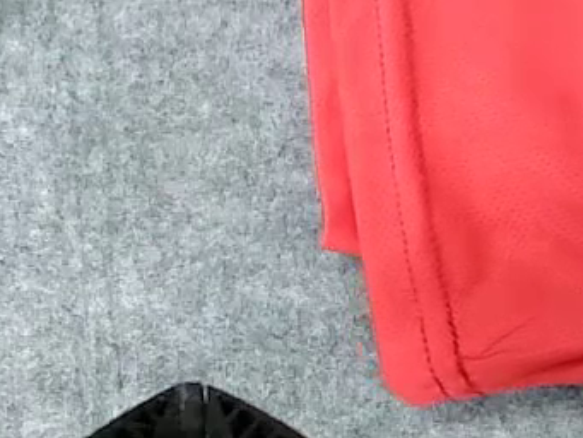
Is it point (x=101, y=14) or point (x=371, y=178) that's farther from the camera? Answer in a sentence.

Point (x=101, y=14) is more distant.

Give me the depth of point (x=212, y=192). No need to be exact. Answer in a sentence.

The depth is 21cm.

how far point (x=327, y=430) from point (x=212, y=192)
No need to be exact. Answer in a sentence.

It's about 7cm.

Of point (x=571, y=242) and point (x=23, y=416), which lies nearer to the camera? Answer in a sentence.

The nearer one is point (x=571, y=242).

